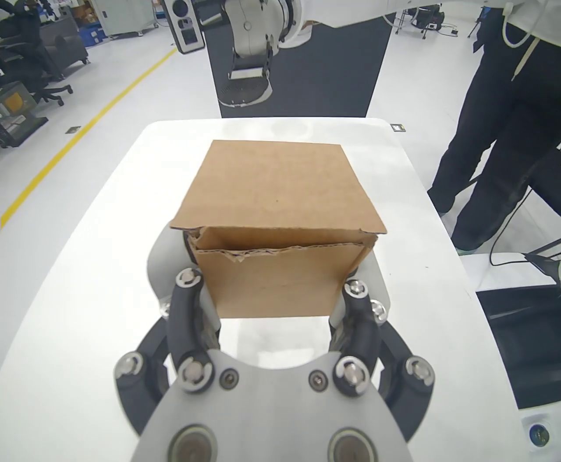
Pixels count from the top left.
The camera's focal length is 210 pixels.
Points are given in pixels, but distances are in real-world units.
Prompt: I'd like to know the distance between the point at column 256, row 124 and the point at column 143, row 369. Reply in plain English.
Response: The distance is about 20.5 inches.

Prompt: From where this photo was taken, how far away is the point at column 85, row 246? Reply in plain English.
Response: 12.3 inches, roughly.

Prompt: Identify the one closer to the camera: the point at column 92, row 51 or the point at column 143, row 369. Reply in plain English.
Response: The point at column 143, row 369 is nearer.

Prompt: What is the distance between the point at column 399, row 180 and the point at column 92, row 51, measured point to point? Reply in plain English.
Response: Looks like 234.9 inches.

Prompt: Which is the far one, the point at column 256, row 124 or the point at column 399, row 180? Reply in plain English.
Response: The point at column 256, row 124, I'd say.

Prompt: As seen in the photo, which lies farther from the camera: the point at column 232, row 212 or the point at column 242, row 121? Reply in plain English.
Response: Probably the point at column 242, row 121.

